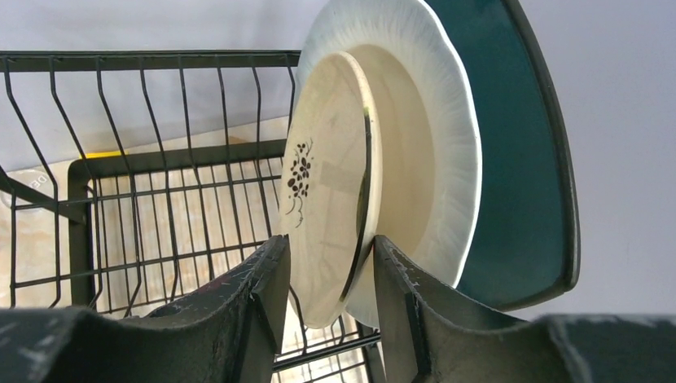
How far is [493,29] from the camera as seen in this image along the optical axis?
12.8 centimetres

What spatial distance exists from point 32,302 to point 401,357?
0.453 meters

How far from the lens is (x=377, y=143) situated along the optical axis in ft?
0.448

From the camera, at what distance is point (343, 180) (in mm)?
160

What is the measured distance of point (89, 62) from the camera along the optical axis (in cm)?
21.3

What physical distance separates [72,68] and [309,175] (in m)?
0.163

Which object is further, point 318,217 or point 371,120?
point 318,217

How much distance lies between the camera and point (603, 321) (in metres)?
0.033

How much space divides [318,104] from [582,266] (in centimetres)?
23.8

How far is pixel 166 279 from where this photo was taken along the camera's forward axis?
39.9 cm

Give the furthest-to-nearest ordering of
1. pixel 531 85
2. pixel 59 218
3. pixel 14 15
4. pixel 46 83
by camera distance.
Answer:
pixel 59 218 → pixel 46 83 → pixel 14 15 → pixel 531 85

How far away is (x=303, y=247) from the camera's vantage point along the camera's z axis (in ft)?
0.611

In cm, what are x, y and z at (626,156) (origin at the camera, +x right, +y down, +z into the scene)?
(18.4, -2.2, 22.1)

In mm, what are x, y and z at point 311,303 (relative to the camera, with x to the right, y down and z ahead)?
(-12, 53, 165)

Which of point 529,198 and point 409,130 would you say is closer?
point 529,198

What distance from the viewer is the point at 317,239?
6.88 inches

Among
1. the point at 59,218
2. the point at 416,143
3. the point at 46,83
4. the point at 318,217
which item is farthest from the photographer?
the point at 59,218

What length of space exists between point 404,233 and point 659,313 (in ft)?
0.665

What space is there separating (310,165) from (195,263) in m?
0.283

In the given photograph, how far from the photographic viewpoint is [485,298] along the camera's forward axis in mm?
148

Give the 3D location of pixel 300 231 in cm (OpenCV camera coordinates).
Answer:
(-2.0, 2.2, 19.3)

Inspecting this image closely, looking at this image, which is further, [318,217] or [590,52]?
[590,52]

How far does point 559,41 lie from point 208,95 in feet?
1.142
